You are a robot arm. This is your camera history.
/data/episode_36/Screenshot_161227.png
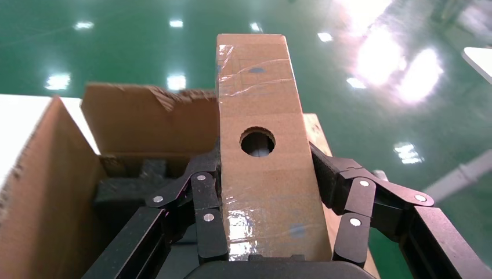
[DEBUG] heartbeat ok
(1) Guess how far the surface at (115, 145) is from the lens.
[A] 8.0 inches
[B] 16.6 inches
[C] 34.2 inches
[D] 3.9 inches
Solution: B
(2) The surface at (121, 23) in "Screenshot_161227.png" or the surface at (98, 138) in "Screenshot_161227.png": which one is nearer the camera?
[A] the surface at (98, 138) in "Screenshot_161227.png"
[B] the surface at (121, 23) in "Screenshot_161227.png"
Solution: A
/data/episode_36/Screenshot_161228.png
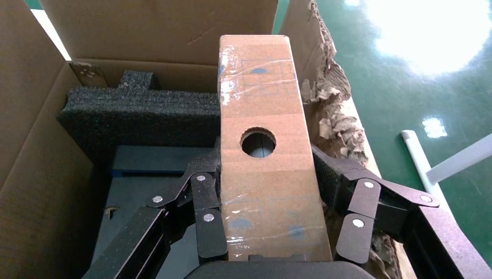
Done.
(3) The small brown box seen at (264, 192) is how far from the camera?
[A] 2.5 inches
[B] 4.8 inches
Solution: B
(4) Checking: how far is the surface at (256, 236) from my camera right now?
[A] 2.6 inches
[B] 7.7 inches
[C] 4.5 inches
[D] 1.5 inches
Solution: C
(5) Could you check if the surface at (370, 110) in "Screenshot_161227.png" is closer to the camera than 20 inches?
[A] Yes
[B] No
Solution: B
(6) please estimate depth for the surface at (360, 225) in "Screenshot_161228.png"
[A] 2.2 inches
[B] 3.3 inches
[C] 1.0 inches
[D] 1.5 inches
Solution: B
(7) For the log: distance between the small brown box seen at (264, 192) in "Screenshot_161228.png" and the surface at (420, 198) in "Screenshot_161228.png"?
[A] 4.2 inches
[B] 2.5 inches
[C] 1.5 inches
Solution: B
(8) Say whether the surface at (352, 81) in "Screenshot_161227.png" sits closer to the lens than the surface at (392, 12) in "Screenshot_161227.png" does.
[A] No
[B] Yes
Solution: B
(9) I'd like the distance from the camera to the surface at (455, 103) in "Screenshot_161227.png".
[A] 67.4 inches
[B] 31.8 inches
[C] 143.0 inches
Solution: B
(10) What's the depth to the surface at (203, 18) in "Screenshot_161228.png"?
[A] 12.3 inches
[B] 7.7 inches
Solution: A
